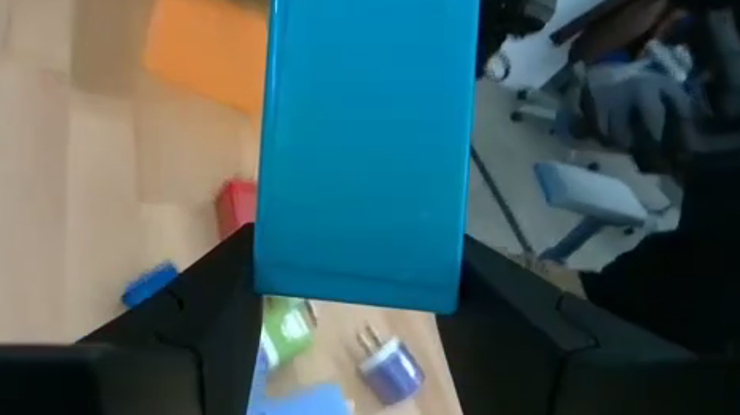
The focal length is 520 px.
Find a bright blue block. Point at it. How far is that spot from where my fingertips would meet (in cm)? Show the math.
Where the fingertips would meet: at (343, 246), depth ≈ 11.0 cm
Bright blue block: at (374, 10), depth ≈ 8.4 cm
Ahead = object depth − fingertip depth = 8.4 − 11.0 = -2.6 cm
Right of the fingertips ≈ 0.3 cm
Down from the fingertips ≈ -4.3 cm
Distance = √(ahead² + right² + down²) = √((-2.6)² + 0.3² + (-4.3)²) = 5.0 cm
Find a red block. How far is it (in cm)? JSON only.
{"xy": [236, 197], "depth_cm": 36.8}
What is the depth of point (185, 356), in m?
0.056
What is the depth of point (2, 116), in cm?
34.3
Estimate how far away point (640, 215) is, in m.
0.924
